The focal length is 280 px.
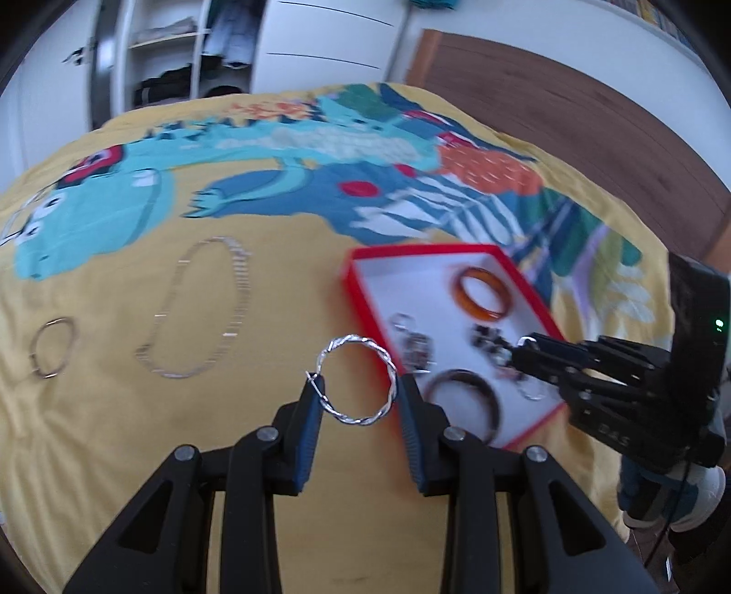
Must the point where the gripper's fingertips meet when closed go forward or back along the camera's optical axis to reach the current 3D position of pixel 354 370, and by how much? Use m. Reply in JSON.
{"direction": "forward", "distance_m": 0.084}

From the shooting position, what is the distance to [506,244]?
0.389 metres

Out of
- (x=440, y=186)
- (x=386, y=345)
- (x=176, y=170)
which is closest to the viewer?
(x=386, y=345)

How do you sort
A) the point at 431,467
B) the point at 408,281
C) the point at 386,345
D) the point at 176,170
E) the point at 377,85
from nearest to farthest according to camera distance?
1. the point at 431,467
2. the point at 386,345
3. the point at 408,281
4. the point at 176,170
5. the point at 377,85

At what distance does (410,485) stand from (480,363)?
0.135 meters

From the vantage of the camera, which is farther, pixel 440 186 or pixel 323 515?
pixel 440 186

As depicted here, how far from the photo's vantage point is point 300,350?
8.41 inches

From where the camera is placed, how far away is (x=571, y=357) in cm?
15.6

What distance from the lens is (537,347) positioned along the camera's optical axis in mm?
174

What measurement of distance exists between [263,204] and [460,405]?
1.018ft

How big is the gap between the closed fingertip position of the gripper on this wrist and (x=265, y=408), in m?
0.090

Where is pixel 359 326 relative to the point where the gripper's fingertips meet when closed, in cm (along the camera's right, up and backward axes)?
(-0.2, 1.9, -10.8)

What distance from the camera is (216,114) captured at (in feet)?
1.841

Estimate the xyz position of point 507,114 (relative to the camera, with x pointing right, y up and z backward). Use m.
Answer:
(0.538, 0.719, -0.751)

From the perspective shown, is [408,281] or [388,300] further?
[408,281]

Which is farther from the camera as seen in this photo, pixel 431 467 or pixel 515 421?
pixel 515 421

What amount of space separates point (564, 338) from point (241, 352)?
1.045 feet

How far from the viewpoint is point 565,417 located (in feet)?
0.745

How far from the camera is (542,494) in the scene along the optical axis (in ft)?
0.152

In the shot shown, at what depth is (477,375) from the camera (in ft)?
0.757

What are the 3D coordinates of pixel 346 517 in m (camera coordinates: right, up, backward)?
(-0.010, -0.134, -0.143)

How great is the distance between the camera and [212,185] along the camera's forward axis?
0.329m

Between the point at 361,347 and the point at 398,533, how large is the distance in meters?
0.148

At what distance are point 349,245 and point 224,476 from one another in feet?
0.874

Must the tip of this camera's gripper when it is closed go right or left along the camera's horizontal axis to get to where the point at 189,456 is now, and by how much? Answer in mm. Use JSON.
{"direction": "left", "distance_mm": 48}

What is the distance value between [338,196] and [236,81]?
1.624 m

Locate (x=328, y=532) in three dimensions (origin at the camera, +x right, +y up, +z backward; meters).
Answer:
(-0.021, -0.141, -0.134)
